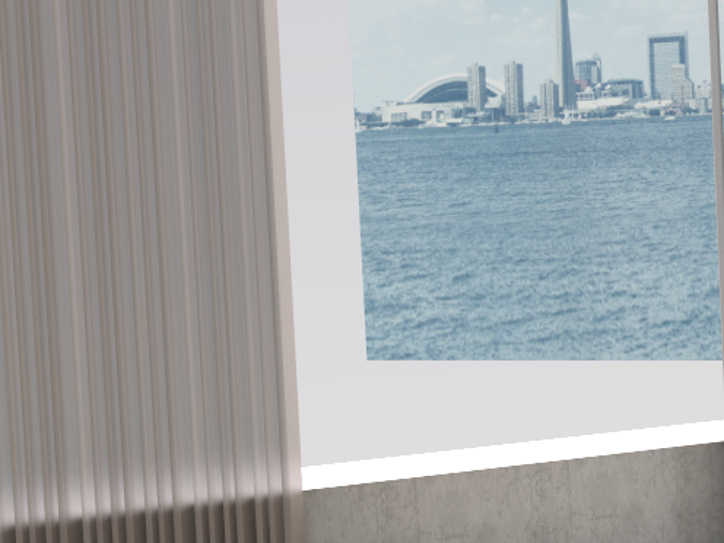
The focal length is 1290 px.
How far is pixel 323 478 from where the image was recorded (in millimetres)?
2794

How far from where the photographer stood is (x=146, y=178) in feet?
8.31

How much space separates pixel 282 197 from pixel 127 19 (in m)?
0.45

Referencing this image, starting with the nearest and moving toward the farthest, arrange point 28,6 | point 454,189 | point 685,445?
point 28,6 < point 685,445 < point 454,189

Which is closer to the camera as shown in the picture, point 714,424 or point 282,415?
point 282,415

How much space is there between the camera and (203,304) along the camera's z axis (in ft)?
8.43

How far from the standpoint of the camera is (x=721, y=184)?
8.86ft

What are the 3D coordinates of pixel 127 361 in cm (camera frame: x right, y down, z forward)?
(-44, 17, 256)

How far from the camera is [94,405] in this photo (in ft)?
8.37

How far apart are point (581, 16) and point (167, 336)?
98.3 ft

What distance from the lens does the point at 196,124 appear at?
2542mm

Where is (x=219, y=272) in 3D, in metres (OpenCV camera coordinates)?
(-0.27, 0.00, 2.58)

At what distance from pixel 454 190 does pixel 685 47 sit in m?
6.88

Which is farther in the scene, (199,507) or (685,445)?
(685,445)

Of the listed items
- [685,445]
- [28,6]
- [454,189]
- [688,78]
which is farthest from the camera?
[454,189]

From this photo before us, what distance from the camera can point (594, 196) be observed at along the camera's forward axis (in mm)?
31678

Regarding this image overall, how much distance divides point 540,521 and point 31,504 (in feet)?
3.38

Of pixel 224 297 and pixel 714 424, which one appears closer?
pixel 224 297

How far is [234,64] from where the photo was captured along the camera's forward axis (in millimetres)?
2529

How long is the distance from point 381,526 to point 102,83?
106cm

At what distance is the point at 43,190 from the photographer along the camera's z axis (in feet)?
8.21

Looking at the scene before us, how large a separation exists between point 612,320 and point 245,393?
30.0 metres

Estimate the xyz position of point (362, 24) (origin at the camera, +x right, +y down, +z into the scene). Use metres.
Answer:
(0.01, -6.40, 33.39)
